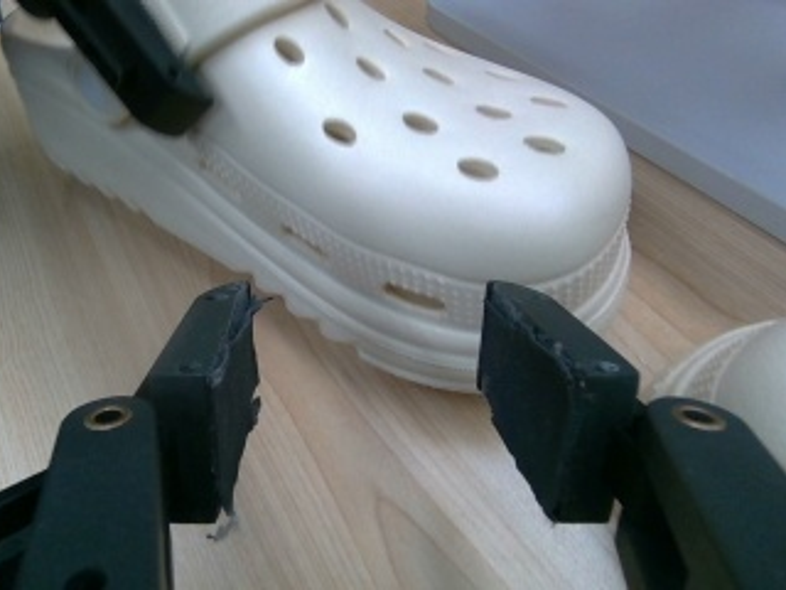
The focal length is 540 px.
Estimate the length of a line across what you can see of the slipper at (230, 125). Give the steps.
True span ≈ 22.1 cm
Opposite edges: (2, 28), (619, 292)
Span in the image = √((619 - 2)² + (292 - 28)²) = 671 px
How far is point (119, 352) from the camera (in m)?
0.212
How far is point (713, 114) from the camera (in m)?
0.205
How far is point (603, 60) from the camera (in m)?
0.234
